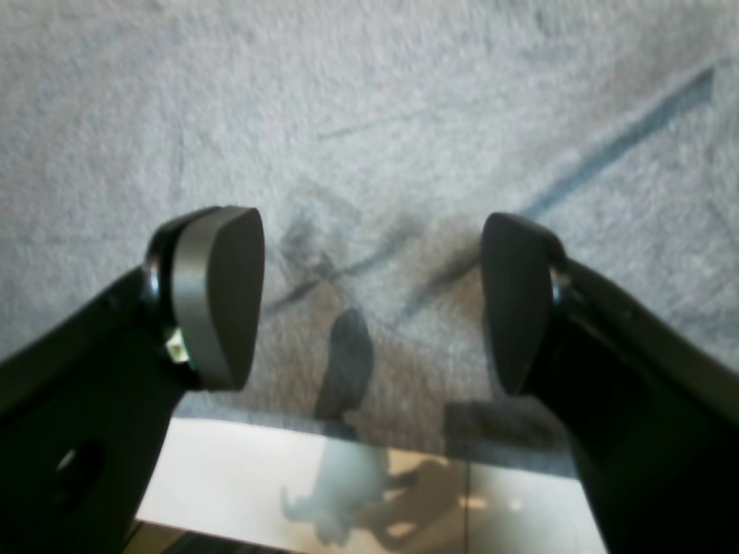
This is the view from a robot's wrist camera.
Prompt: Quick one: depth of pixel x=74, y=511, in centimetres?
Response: The camera is 6.1 centimetres from pixel x=74, y=511.

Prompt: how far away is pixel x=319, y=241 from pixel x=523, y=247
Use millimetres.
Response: Roughly 147 millimetres.

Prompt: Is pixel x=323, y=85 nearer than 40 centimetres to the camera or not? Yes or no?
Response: Yes.

